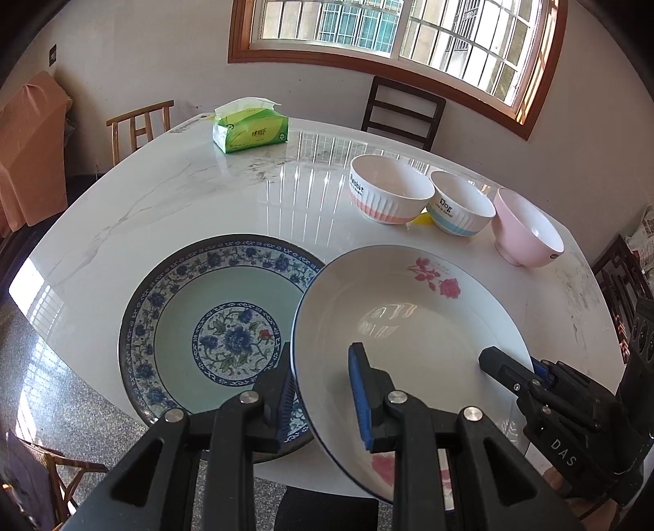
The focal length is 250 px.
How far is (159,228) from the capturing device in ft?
0.871

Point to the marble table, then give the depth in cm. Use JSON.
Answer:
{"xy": [184, 196], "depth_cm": 30.8}

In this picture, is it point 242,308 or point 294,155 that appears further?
point 294,155

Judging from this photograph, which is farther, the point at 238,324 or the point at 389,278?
the point at 238,324

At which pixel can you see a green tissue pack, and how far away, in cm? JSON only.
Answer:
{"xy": [249, 131], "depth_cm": 38.4}

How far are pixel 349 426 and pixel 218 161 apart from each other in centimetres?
44.1

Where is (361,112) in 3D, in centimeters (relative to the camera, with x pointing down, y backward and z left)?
(-77.9, -95.0, -17.9)

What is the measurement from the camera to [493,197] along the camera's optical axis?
1.593 feet

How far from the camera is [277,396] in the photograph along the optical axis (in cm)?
8.1

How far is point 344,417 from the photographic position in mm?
108

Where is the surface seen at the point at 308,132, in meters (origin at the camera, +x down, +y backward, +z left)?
(-0.347, -0.507, 0.032)

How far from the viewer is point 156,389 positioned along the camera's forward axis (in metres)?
0.145

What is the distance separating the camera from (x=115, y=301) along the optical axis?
7.75 inches

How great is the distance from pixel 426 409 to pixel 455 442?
1.7 cm

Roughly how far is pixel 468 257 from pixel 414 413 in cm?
31.4

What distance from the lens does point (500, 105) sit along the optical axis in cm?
78.6

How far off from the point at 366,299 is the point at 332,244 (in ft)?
0.456

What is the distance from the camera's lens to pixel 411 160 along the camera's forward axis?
500 millimetres

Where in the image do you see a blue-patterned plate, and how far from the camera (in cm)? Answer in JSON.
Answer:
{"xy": [196, 311], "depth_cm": 19.8}

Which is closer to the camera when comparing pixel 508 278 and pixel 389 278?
pixel 389 278
